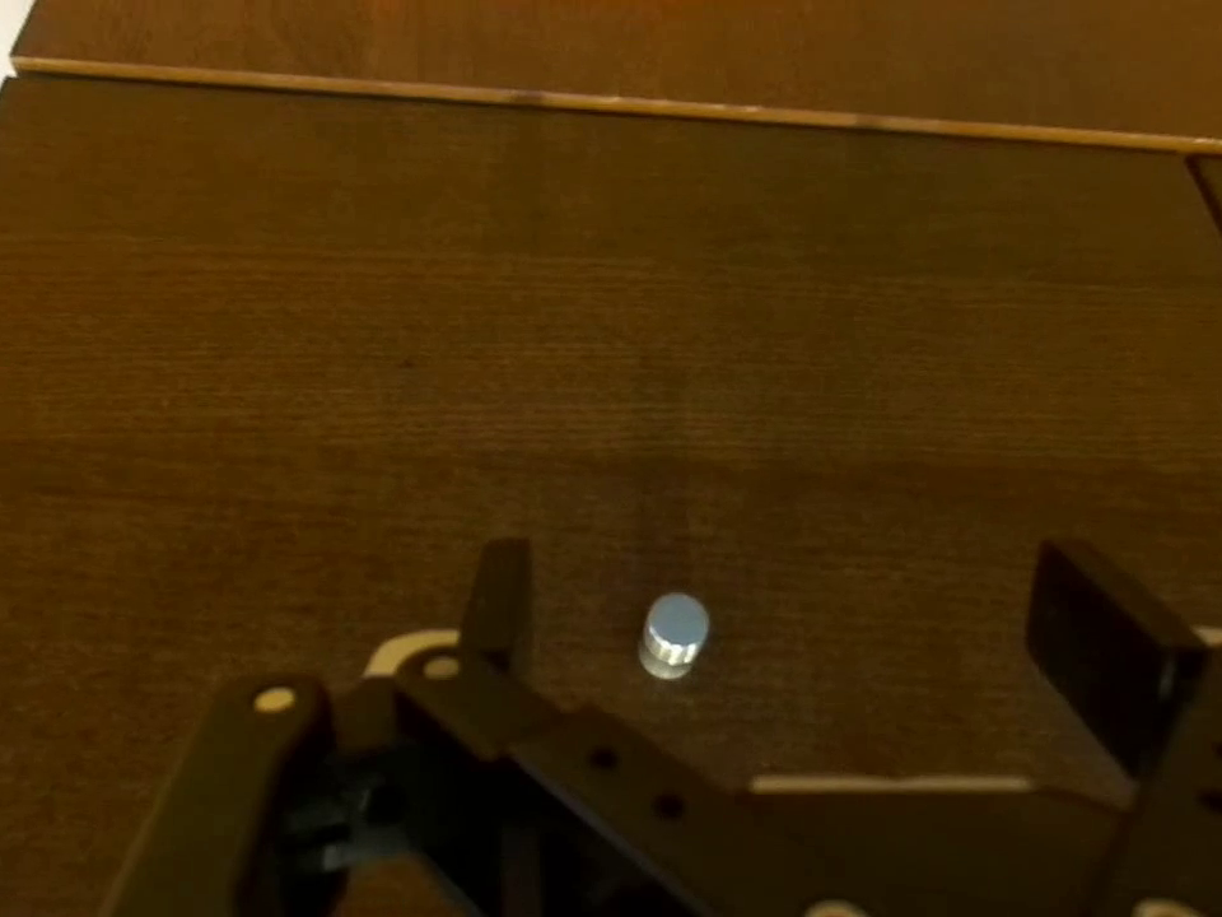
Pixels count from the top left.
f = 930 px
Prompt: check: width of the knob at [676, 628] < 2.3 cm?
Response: Yes.

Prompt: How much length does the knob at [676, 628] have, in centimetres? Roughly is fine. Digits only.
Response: 2

